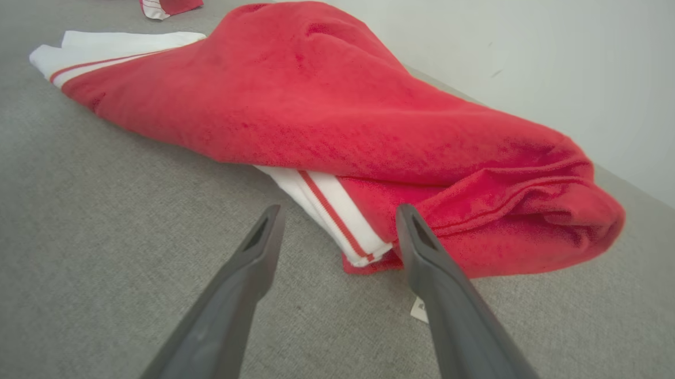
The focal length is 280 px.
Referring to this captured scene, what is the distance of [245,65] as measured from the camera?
186mm

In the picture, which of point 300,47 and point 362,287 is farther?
point 300,47

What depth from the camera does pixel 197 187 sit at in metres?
0.19

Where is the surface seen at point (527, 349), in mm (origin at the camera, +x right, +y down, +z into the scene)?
(104, 88, 142)

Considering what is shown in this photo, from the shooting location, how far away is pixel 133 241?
16.6cm

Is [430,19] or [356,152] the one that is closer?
[356,152]

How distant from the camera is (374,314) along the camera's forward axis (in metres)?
0.15

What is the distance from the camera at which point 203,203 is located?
7.33 inches

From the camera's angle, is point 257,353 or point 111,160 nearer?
point 257,353

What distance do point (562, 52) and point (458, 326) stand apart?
0.50m

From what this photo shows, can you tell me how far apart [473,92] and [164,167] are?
48.3cm

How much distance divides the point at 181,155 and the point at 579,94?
0.52 m

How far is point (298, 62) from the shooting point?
0.18 meters

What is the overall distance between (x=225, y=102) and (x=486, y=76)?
460 millimetres

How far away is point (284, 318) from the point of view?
0.14m

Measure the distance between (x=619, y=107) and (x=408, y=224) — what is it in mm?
490

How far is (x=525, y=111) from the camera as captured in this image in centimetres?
45.3

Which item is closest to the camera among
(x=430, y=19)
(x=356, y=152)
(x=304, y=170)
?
(x=356, y=152)

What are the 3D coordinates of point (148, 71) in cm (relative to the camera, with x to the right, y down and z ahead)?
(-12.2, -7.7, 18.9)

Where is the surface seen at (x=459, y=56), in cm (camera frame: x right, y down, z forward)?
(20.7, -22.5, 47.7)

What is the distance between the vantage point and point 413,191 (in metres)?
0.14

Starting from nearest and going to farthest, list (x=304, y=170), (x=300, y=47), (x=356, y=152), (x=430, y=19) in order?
(x=356, y=152) → (x=304, y=170) → (x=300, y=47) → (x=430, y=19)

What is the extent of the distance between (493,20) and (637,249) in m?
0.38
